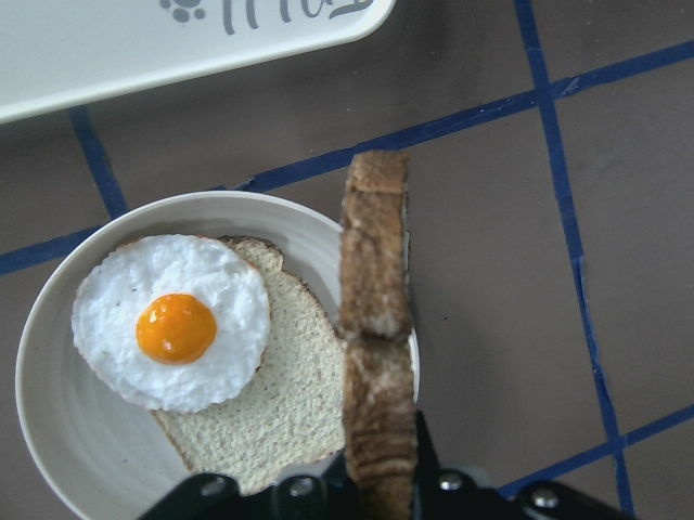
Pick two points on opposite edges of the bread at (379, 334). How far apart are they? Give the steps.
Actual size: about 1.6 cm
Endpoints: (340, 336), (410, 334)
Size in pixels = sqrt((410 - 340)^2 + (336 - 334)^2) = 70 px
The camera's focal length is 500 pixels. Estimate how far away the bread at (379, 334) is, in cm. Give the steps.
Depth = focal length * actual size / size in pixels = 500 * 1.6 / 70 = 11.4 cm
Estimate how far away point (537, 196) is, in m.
0.300
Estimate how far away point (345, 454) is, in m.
0.121
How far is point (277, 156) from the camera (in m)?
0.267
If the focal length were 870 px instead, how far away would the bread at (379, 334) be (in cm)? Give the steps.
Depth = focal length * actual size / size in pixels = 870 * 1.6 / 70 = 19.9 cm
